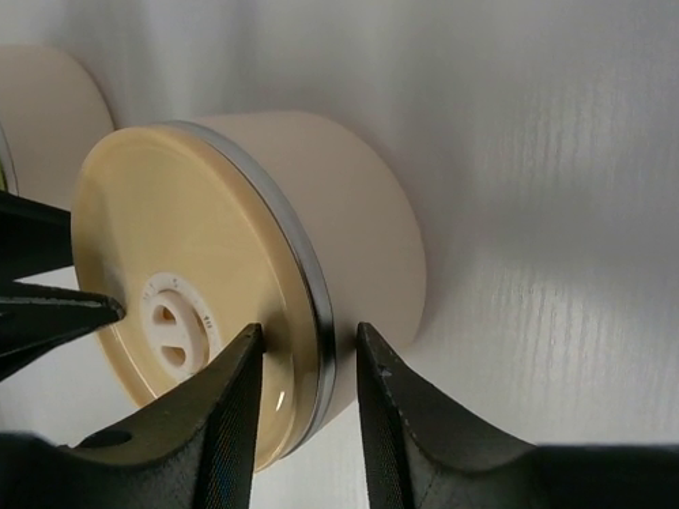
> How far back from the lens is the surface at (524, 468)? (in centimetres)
Roughly 4.0cm
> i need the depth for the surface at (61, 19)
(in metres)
Roughly 0.287m
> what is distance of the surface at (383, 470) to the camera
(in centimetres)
Roughly 9.1cm
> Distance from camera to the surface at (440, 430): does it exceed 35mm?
Yep
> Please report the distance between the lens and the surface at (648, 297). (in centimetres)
Roughly 14.7cm
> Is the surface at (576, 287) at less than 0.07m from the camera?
Nope
